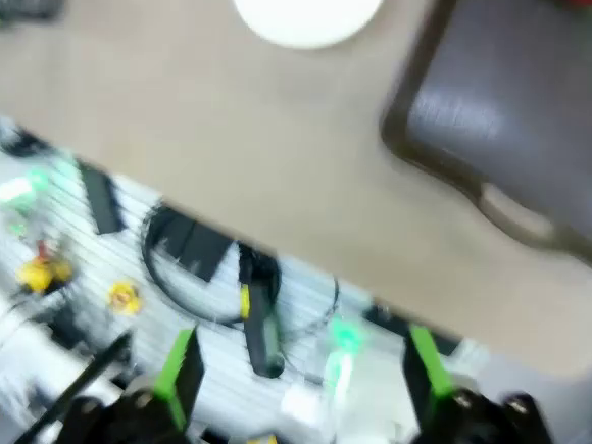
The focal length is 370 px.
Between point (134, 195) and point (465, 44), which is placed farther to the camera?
point (134, 195)

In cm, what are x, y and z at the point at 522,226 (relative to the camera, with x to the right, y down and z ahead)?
(19.8, 0.2, 28.4)

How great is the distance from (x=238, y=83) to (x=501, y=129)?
0.23 metres

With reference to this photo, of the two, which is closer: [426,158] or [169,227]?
[426,158]

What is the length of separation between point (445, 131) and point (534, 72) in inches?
3.75

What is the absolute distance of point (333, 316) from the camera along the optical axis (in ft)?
1.74

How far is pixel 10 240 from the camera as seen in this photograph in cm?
60.4

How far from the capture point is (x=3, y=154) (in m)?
0.57

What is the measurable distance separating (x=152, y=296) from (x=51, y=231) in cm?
27.1

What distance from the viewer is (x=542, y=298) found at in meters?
0.30

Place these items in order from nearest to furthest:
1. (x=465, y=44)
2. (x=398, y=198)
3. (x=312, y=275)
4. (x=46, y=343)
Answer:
(x=465, y=44) → (x=398, y=198) → (x=312, y=275) → (x=46, y=343)

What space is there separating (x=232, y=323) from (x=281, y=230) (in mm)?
295

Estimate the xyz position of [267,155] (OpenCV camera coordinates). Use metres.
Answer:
(-0.025, -0.060, 0.331)

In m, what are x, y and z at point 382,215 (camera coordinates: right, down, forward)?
(0.076, -0.006, 0.320)

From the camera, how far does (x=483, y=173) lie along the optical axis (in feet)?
0.93

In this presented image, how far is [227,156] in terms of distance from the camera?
34.2 cm

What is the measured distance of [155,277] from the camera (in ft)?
1.92

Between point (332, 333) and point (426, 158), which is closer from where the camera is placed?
point (426, 158)

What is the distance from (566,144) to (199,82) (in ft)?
1.10

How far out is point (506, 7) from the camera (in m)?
0.23

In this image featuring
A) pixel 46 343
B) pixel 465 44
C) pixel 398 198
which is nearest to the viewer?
pixel 465 44

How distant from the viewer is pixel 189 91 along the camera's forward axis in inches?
13.03

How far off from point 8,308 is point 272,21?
34.81 inches
